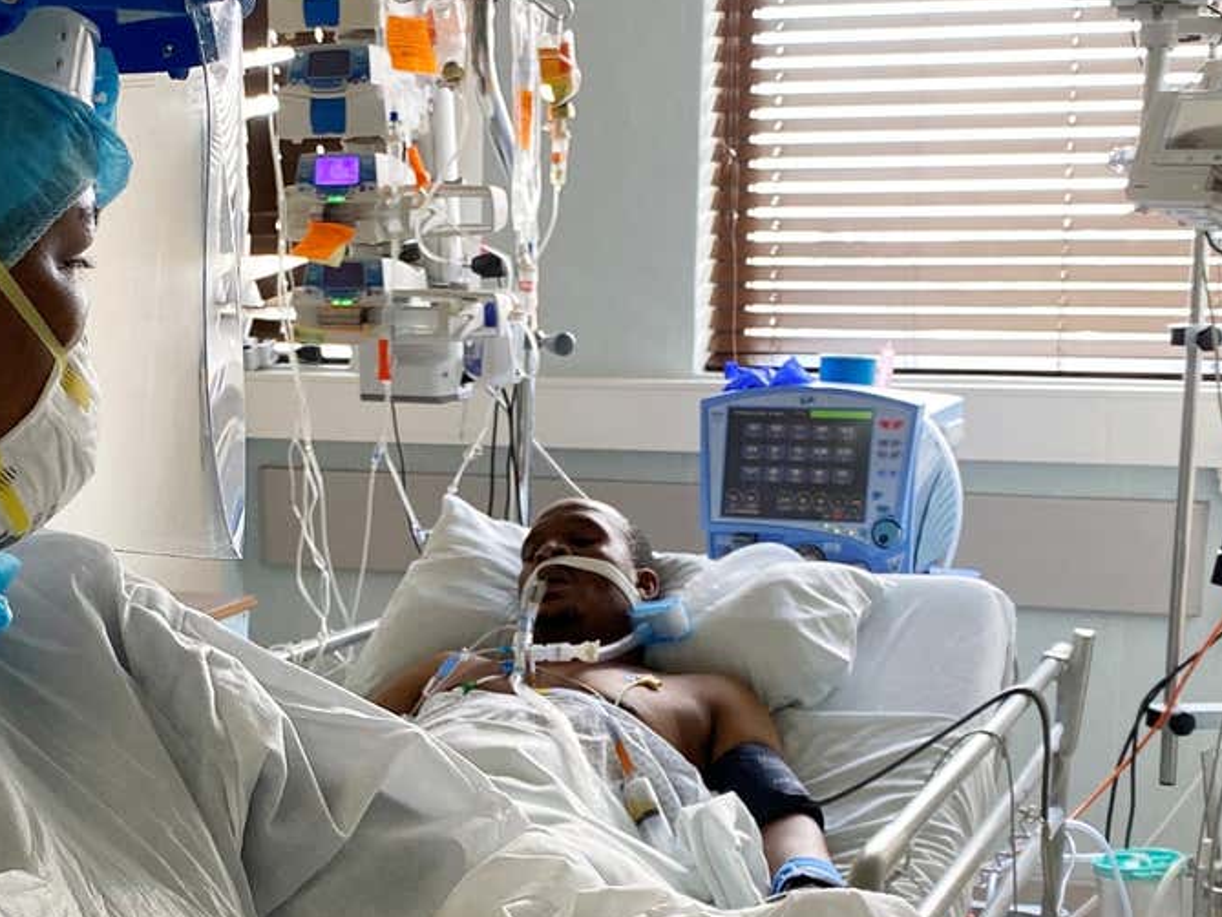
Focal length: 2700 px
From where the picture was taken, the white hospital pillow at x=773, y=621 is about 400 centimetres away.
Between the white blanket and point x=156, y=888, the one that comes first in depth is point x=156, y=888.
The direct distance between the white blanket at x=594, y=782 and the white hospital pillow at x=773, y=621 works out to 77 centimetres.
